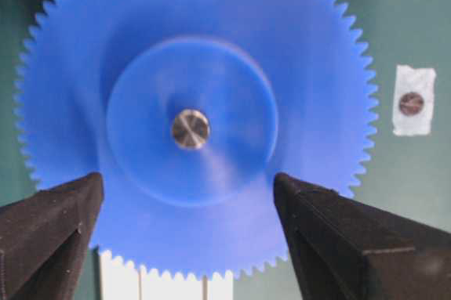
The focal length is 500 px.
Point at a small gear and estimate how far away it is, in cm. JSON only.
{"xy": [193, 121], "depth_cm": 15.3}
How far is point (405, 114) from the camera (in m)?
0.223
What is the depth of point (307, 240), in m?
0.130
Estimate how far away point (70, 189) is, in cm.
14.2
